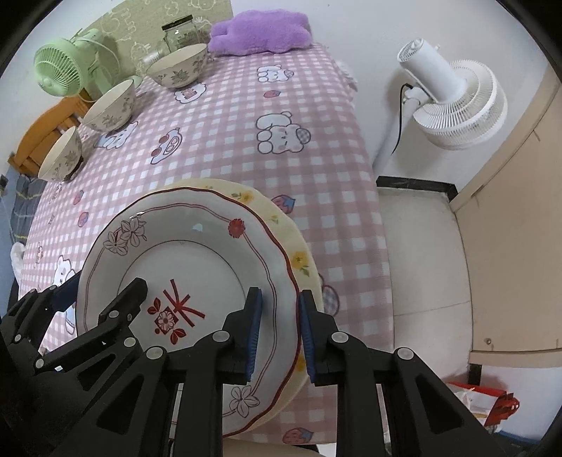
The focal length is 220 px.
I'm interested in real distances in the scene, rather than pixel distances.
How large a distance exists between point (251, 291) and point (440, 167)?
1.112 meters

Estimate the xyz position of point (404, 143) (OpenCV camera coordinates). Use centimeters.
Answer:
(50.3, -39.4, 70.2)

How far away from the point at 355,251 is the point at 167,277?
15.0 centimetres

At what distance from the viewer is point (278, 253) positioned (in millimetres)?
117

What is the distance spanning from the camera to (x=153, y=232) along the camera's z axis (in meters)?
0.140

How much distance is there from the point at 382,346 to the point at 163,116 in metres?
0.426

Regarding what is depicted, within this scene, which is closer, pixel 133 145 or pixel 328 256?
pixel 328 256

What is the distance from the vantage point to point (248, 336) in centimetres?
7.6

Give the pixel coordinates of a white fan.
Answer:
[453, 94]

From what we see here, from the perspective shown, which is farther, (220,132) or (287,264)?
(220,132)

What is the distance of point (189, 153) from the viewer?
0.778 feet

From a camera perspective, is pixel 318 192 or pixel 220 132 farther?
pixel 220 132

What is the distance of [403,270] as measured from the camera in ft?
2.866

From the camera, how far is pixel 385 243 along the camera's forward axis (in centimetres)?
17.9

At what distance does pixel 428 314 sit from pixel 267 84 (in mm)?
1056

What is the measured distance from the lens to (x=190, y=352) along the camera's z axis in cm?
6.5

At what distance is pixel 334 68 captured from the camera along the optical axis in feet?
0.969

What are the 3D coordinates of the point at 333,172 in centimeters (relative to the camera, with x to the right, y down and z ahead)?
(5.6, -7.0, 20.8)
